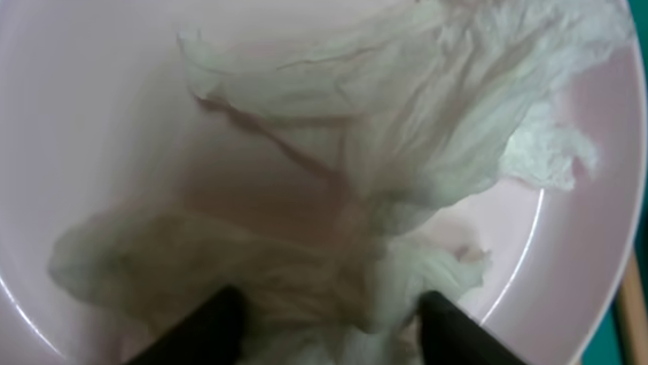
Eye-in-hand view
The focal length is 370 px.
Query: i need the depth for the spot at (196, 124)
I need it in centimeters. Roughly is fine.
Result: The camera is 10 centimeters from the spot at (196, 124).
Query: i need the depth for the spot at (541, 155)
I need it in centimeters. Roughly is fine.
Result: The camera is 10 centimeters from the spot at (541, 155).
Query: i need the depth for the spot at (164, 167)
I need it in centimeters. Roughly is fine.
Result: The camera is 10 centimeters from the spot at (164, 167).
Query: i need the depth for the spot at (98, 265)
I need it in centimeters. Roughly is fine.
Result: The camera is 9 centimeters from the spot at (98, 265).
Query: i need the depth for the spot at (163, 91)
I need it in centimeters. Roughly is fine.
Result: The camera is 10 centimeters from the spot at (163, 91).
